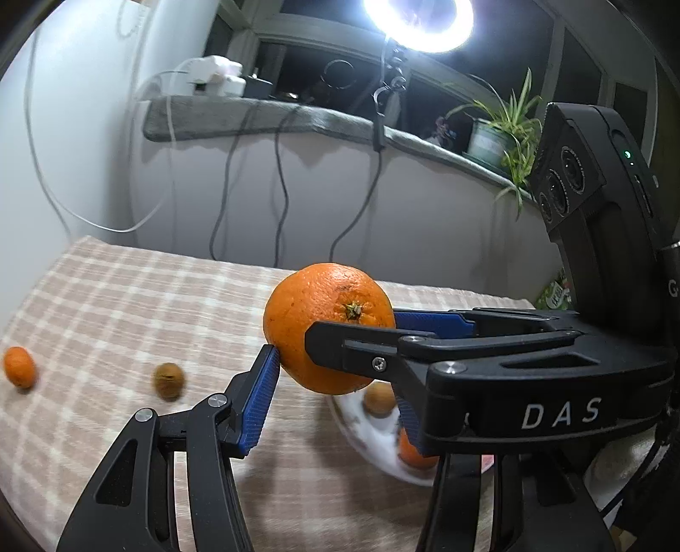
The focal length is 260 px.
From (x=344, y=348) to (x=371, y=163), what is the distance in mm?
409

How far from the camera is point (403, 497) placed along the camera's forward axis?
0.442ft

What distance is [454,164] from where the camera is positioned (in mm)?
427

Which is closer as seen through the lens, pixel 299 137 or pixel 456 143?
pixel 299 137

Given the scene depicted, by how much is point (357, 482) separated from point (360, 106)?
568mm

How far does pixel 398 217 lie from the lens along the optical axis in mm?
491

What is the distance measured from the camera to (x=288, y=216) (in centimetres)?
46.8

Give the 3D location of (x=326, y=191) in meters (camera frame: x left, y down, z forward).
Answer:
(0.015, -0.162, 0.446)

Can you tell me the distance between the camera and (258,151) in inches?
15.20

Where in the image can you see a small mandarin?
(19, 367)

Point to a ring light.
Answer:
(418, 19)

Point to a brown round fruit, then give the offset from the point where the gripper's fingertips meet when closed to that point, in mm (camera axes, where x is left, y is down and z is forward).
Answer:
[169, 379], offset (117, 34, 18)

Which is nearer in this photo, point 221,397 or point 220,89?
point 221,397

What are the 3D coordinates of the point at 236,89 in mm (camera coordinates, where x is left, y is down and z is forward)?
(162, -317, 319)

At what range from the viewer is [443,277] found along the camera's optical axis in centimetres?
60.2

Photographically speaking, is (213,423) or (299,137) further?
(299,137)

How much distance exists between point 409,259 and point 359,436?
461mm

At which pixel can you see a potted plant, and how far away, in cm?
(497, 136), 43.6 cm

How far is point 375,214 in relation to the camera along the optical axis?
0.484 metres

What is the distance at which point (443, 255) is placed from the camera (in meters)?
0.561

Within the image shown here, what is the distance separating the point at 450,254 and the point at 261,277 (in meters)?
0.446
